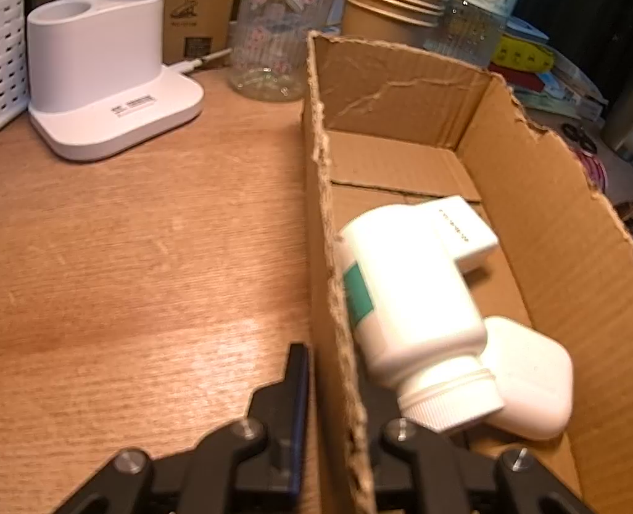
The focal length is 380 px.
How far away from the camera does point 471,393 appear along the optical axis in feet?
0.316

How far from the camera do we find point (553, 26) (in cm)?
54.9

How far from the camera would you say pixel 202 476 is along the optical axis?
0.203 ft

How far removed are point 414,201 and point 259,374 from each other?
5.01 inches

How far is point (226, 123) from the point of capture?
21.7cm

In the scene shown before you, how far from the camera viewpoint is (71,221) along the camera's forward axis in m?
0.145

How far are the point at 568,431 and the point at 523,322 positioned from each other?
5.9 cm

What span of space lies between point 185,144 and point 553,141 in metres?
0.197

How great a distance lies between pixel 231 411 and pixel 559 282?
0.495 ft

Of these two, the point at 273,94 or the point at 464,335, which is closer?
the point at 464,335

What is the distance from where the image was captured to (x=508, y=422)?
0.371 ft

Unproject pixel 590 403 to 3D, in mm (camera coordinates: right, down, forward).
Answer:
(114, 61, 119)

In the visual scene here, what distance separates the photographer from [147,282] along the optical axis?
13.7cm

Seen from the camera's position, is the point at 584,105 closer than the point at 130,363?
No

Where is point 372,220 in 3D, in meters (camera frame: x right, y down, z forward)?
(0.019, -0.012, 0.127)

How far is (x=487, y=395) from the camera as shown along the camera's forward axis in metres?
0.097

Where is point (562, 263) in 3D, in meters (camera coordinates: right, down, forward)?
(0.115, 0.003, 0.150)

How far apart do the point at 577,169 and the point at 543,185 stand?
0.022m

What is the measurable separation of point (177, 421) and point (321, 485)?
0.050 meters

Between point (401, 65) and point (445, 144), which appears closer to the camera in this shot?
point (401, 65)

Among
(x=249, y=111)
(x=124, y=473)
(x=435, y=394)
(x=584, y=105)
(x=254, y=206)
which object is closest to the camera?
(x=124, y=473)

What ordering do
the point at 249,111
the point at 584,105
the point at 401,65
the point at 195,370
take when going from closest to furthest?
the point at 195,370 < the point at 401,65 < the point at 249,111 < the point at 584,105

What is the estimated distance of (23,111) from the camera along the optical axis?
0.186m
